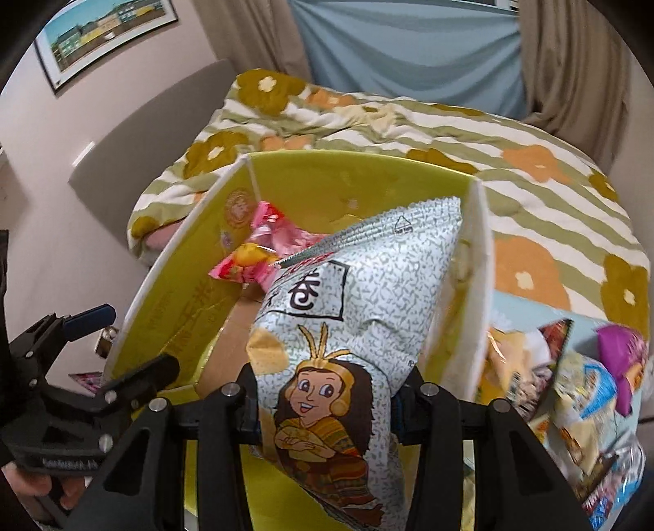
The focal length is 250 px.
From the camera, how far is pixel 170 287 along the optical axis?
204mm

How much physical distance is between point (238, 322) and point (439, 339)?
21.6cm

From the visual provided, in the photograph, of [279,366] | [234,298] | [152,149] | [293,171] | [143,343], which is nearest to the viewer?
[279,366]

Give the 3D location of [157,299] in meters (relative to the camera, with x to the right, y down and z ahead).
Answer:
(-0.156, 0.020, 0.192)

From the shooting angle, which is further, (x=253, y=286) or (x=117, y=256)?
(x=117, y=256)

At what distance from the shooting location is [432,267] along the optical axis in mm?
85

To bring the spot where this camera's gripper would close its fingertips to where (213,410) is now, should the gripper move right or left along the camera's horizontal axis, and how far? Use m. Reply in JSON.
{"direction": "left", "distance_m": 0.037}

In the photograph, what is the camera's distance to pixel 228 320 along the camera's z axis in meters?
0.282

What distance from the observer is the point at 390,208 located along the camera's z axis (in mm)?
242

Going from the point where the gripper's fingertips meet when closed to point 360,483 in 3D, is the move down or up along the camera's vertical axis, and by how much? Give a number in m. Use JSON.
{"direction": "down", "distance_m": 0.036}

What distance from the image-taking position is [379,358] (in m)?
0.082

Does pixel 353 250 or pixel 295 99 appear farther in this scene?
pixel 295 99

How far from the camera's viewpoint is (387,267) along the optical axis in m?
0.087

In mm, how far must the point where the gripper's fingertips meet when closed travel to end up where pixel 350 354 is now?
50

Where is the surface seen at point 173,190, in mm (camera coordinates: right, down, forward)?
(-476, -270, 638)

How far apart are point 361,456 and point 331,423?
0.052 ft

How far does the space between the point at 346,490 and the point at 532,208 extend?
0.727 m

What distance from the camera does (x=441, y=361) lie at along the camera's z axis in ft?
0.531

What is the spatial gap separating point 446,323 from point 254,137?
0.944 meters

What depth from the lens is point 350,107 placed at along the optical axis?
0.774m

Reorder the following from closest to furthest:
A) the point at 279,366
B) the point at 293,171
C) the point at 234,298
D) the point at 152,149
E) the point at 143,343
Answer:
the point at 279,366, the point at 143,343, the point at 293,171, the point at 234,298, the point at 152,149

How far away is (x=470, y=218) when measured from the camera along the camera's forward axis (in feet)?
0.595

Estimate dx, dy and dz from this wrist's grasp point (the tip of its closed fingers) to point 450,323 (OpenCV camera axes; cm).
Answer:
(9.2, -0.2, 4.2)

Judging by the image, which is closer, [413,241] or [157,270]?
[413,241]

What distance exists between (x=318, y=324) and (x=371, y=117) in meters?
0.910

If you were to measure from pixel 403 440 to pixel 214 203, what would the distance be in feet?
0.827

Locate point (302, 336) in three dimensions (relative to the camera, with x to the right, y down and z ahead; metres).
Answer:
(-0.008, 0.020, 0.084)
